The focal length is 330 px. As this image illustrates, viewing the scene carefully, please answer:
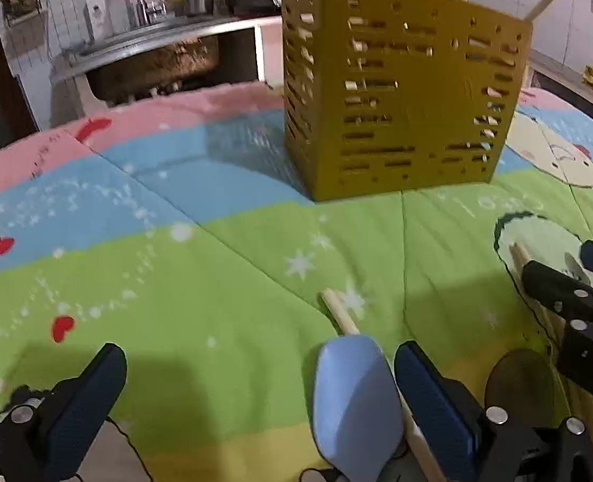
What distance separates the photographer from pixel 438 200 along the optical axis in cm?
20.0

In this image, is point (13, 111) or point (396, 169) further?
point (13, 111)

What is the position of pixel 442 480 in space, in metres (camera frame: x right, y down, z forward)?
(0.057, 0.085, 0.088)

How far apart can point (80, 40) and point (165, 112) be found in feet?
3.961

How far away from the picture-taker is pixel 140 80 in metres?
0.816

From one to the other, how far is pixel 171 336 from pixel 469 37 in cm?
21.7

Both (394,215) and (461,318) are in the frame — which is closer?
(461,318)

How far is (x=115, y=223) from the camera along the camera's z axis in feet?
0.573

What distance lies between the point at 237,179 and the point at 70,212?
11.6 cm

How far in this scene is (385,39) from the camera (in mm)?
134

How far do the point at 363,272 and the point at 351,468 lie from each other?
0.295 feet

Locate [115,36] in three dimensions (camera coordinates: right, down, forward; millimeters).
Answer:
(-643, -780, 916)

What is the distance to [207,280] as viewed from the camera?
0.495ft

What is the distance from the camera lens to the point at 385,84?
0.152 m

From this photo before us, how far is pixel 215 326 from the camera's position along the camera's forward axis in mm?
135

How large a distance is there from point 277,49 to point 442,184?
38.75 inches

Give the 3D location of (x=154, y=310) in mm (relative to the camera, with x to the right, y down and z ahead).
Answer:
(-64, 32, 138)

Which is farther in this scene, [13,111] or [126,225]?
[13,111]

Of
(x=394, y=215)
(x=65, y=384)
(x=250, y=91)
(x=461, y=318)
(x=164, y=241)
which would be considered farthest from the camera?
(x=250, y=91)

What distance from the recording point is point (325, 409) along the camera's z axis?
0.111 m

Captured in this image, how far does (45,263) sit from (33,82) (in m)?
1.350

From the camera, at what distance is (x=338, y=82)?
0.483ft

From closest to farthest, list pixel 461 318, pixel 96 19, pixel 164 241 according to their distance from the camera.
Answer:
pixel 461 318 < pixel 164 241 < pixel 96 19
